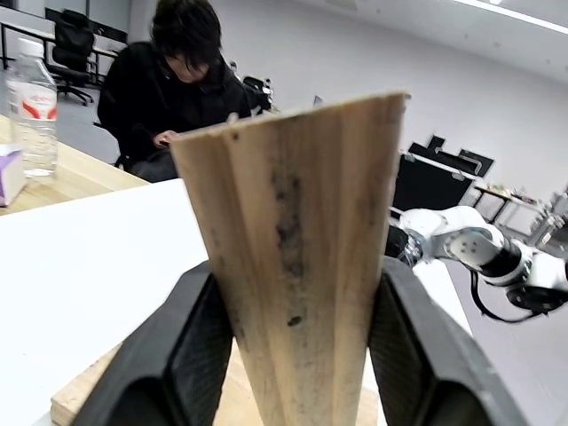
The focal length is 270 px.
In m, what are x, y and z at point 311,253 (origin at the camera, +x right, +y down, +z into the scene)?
(0.004, 0.005, 0.062)

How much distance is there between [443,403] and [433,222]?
0.360m

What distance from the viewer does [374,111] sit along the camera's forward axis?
0.169 feet

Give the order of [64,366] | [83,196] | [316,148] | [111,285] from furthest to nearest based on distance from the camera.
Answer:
1. [83,196]
2. [111,285]
3. [64,366]
4. [316,148]

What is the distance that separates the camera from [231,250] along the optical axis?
2.50 inches

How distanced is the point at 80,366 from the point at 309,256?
0.262m

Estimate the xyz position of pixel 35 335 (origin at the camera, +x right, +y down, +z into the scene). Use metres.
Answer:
(-0.222, 0.088, 0.230)

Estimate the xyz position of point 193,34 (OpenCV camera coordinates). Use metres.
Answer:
(-0.323, -0.647, 0.874)

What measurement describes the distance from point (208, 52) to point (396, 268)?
109.3 centimetres

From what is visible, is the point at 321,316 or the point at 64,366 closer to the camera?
the point at 321,316

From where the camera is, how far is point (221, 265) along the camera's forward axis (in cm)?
6.8

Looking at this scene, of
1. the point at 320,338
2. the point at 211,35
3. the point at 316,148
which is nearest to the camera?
the point at 316,148

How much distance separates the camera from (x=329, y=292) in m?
0.067

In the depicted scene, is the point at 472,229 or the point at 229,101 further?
the point at 229,101

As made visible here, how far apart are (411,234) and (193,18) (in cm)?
98.0

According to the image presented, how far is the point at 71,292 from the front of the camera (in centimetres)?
27.8

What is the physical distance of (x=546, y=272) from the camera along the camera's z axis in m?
0.348

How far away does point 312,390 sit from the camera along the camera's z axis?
0.277ft

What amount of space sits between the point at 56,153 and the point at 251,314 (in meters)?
0.630

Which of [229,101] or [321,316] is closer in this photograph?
[321,316]

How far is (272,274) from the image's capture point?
2.53 inches

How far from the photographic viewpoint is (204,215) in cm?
6.2

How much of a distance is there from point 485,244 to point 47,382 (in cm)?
46.8
